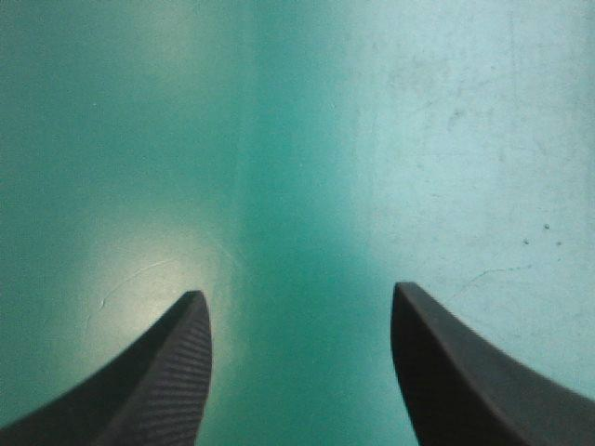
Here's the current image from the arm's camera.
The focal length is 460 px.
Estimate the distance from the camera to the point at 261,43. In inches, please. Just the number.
11.2
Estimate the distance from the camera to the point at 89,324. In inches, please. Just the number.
10.8
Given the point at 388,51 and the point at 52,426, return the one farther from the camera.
point at 388,51
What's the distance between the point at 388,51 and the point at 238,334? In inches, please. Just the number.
7.4
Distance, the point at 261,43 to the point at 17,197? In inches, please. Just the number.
7.0
